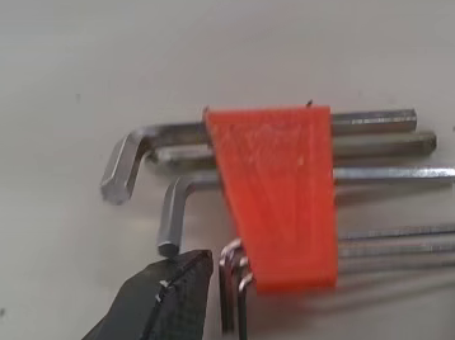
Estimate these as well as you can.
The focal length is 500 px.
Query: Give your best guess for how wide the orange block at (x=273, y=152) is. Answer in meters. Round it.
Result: It's about 0.02 m across.
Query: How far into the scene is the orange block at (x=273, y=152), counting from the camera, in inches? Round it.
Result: 4 in, roughly.
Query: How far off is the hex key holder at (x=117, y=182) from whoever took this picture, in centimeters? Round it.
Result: The depth is 10 cm.
